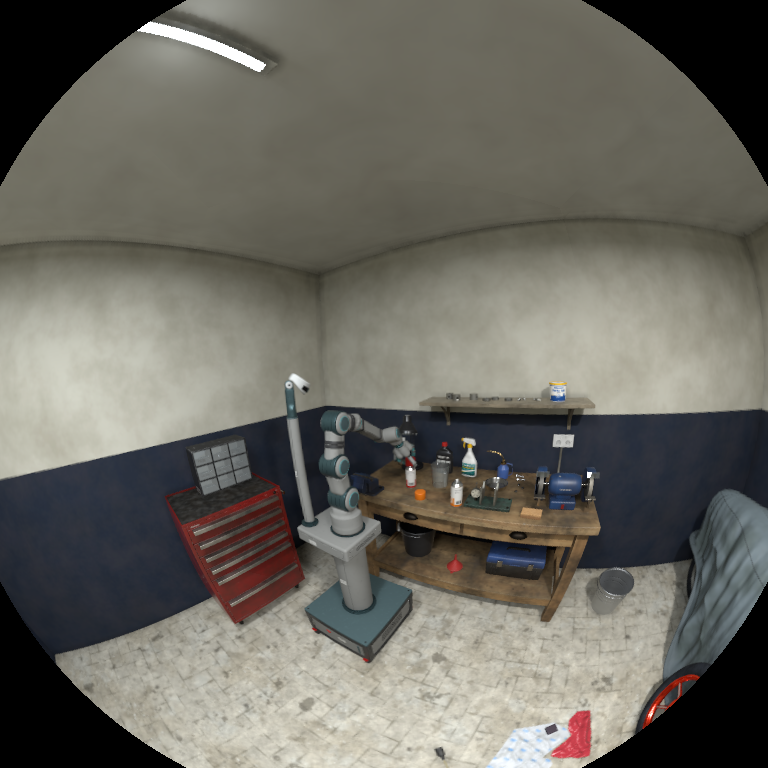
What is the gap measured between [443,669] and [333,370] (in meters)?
2.486

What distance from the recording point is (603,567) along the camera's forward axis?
1.169m

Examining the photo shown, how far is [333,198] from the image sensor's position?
1.135 metres

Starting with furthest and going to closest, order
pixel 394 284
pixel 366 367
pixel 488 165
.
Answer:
pixel 366 367, pixel 394 284, pixel 488 165

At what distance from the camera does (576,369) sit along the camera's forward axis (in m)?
1.320

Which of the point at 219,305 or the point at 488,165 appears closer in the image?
the point at 488,165

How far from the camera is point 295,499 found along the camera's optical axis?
82.85 inches

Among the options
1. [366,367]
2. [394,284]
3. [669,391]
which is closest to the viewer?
[669,391]

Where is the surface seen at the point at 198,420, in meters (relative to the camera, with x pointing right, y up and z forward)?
(-1.242, -0.244, 1.424)

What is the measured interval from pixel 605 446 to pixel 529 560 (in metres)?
0.881

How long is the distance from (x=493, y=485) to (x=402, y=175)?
5.918 feet

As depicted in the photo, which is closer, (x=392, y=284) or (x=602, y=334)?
(x=602, y=334)

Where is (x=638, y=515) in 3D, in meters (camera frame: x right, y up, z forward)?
(1.839, -0.950, 1.051)

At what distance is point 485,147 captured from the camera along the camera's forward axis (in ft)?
2.363

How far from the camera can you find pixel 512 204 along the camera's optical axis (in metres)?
1.156

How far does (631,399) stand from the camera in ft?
3.657

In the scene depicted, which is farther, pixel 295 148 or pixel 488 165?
pixel 488 165

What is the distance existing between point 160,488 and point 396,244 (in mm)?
2420

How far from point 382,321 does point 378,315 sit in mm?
65

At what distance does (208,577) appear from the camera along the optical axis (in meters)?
0.930

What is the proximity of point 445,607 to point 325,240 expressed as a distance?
2749 mm

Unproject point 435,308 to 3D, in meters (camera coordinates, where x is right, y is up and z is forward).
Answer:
(0.370, 0.543, 1.794)

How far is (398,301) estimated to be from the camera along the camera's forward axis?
6.385 feet
